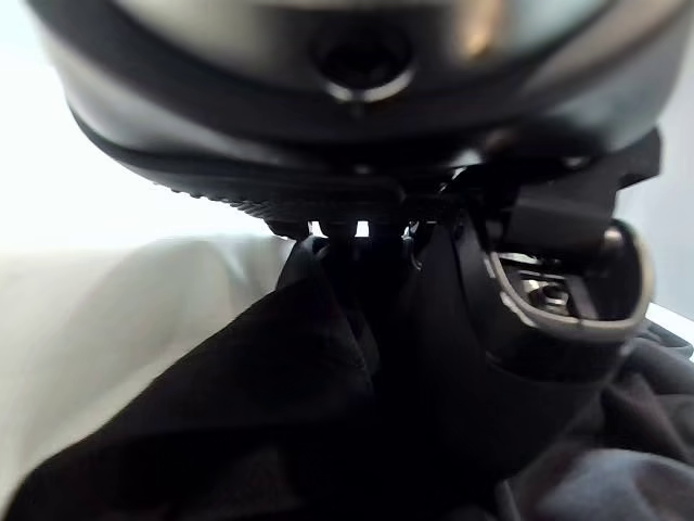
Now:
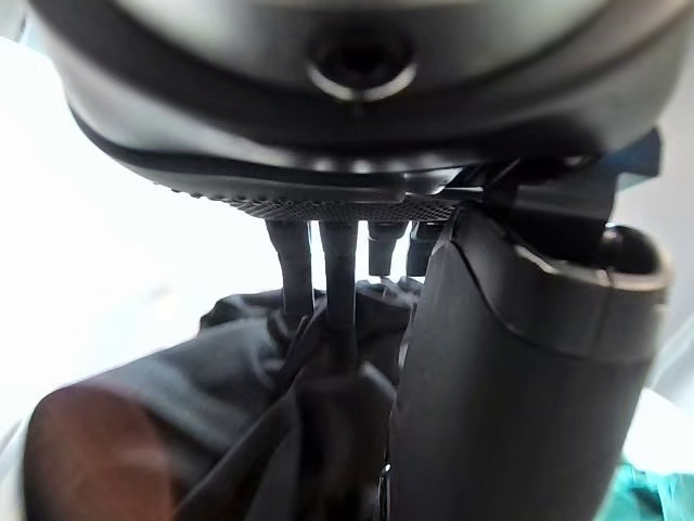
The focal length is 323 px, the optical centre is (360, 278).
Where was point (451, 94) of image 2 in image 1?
on the gripper
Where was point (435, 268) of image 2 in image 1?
moved
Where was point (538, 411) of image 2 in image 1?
moved
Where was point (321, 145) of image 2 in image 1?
on the gripper
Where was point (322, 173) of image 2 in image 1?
on the gripper
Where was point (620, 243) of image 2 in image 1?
on the gripper
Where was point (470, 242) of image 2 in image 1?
on the gripper
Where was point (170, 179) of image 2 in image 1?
on the gripper
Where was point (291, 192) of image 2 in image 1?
on the gripper
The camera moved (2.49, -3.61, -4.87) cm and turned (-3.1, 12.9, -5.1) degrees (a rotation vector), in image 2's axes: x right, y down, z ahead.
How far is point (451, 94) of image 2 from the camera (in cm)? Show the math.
In image 1: it moves with the camera, so can't triangulate
Depth ~ 4.3 cm
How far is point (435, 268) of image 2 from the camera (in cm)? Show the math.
In image 1: it moved, so can't triangulate
Depth ~ 7.3 cm
